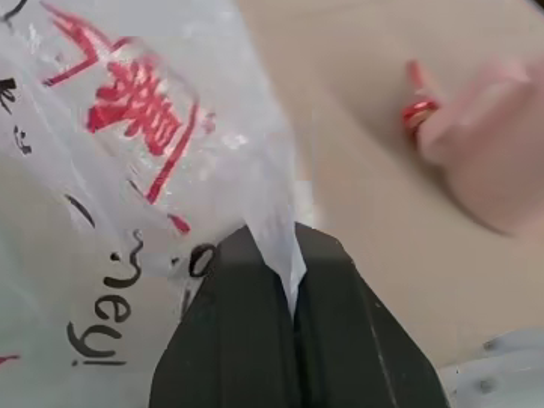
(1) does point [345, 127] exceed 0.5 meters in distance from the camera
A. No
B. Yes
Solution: A.
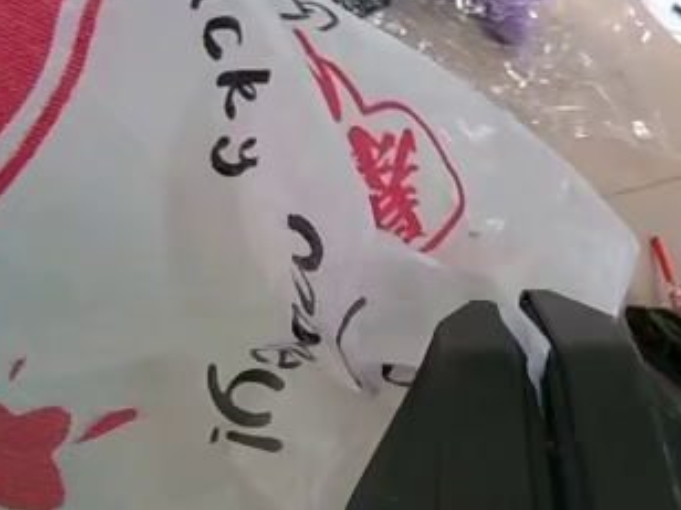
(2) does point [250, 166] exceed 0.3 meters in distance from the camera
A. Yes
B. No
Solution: B.
